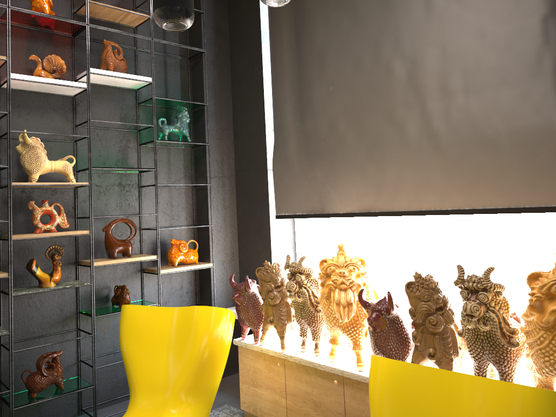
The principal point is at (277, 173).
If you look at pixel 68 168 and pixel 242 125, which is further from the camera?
pixel 242 125

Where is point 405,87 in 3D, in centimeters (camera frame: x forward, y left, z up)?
(300, -80, 54)

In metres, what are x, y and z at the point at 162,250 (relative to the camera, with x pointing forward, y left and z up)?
(3.92, 0.95, -0.62)

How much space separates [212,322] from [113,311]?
117 cm

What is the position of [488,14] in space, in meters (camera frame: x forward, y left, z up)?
(2.62, -1.15, 0.87)

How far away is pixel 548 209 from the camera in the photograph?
93.9 inches

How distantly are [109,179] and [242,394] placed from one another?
6.00 feet

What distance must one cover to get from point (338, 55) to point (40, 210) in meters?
2.28

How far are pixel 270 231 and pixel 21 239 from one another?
1.79 meters

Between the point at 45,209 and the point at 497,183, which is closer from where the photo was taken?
the point at 497,183

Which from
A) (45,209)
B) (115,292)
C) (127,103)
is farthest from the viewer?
(127,103)

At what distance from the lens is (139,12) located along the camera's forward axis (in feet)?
13.0

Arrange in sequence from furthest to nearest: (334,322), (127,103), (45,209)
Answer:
(127,103) → (45,209) → (334,322)

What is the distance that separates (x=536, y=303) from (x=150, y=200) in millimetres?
2905

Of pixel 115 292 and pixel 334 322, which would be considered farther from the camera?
pixel 115 292

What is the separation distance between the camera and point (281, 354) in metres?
2.84

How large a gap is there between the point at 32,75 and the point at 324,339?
8.82ft

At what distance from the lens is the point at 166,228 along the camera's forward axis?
366cm

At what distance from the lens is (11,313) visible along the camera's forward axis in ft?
9.54

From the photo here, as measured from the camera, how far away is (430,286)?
2.16 meters

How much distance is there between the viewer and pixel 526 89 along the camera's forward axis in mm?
2470

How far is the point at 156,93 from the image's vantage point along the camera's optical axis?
13.1 feet

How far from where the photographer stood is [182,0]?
56.3 inches
